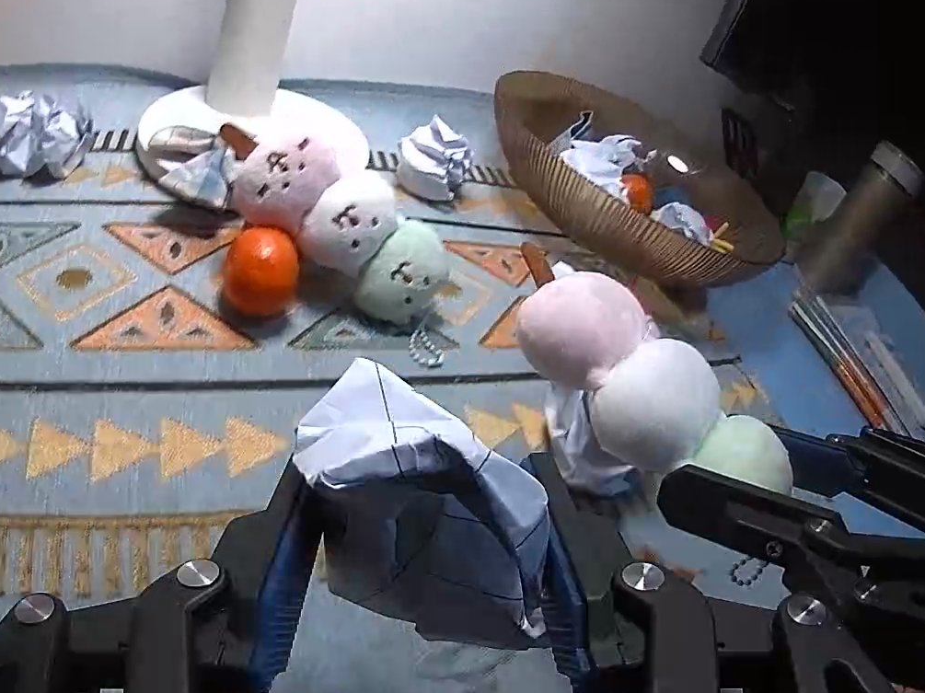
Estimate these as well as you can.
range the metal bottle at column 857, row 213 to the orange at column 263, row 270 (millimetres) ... 616
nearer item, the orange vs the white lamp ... orange
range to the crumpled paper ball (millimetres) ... 99
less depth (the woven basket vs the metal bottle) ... woven basket
